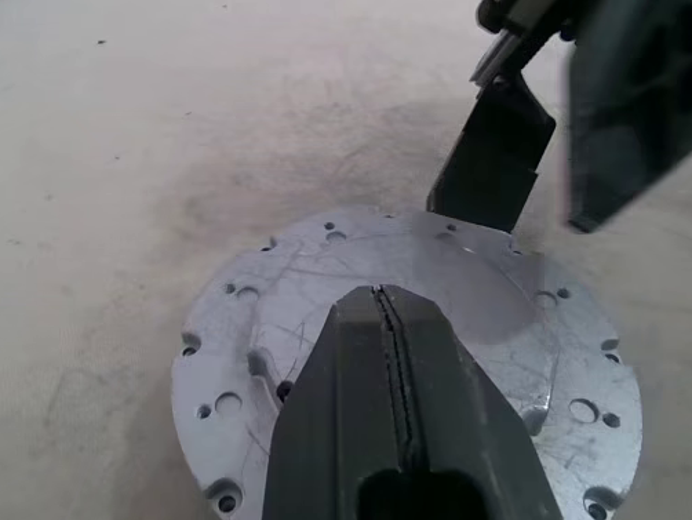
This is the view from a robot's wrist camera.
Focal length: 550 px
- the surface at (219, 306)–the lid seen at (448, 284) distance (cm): 5.3
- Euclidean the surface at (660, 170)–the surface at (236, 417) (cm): 9.0
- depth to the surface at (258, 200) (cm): 21.0
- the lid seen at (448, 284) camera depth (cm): 12.8
